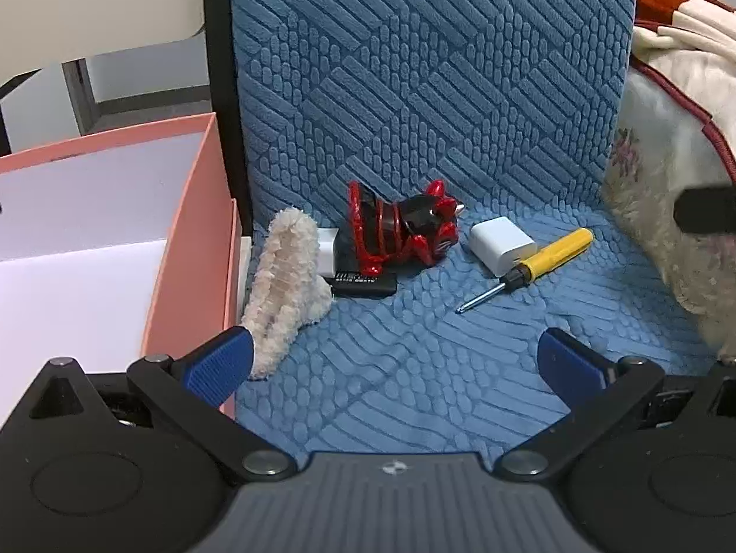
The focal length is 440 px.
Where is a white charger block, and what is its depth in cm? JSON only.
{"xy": [496, 240], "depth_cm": 34.9}
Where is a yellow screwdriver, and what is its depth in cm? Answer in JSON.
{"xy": [578, 240], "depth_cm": 36.8}
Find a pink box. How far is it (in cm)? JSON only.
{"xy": [98, 248], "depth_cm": 35.7}
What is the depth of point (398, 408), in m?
0.253
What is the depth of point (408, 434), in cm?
23.8
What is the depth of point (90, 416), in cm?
6.1
